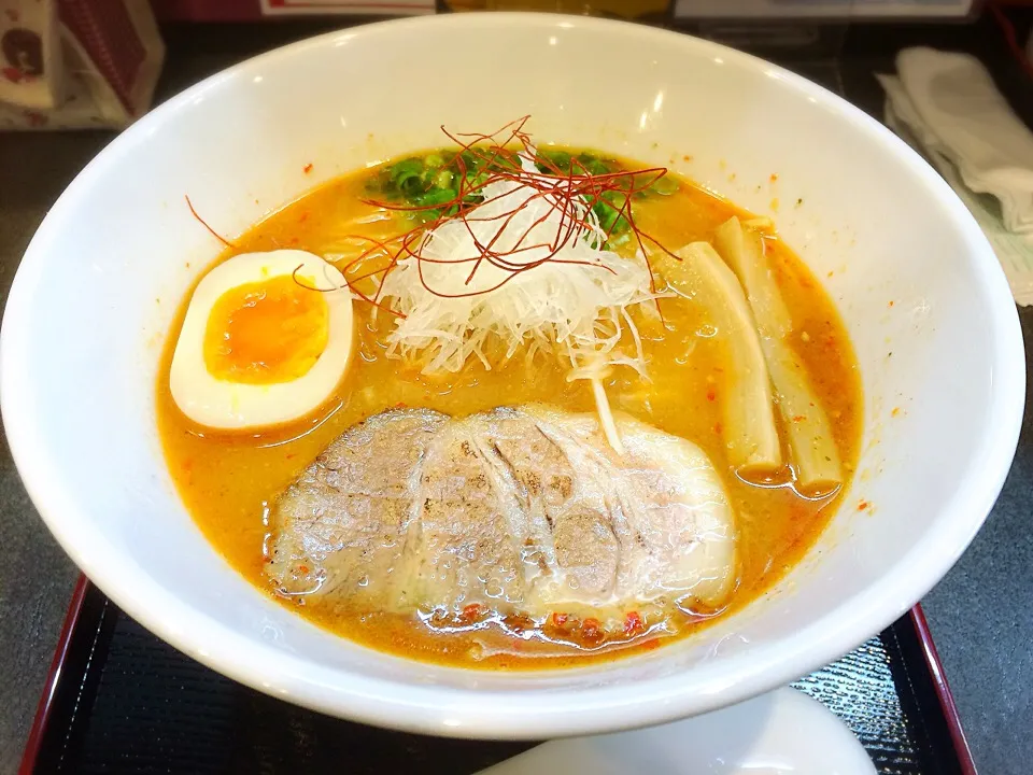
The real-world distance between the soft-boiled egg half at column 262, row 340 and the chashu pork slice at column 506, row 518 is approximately 7.5 centimeters.
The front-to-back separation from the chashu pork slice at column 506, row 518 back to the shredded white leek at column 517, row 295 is 3.6 centimeters.
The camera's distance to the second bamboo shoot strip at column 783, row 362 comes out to 24.2 centimeters.
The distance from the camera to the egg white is 22.9 centimeters.
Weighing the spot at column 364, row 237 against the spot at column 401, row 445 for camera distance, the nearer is the spot at column 401, row 445.
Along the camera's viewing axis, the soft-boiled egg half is 23.9 centimeters out.
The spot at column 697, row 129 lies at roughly 27.3 centimeters from the camera.
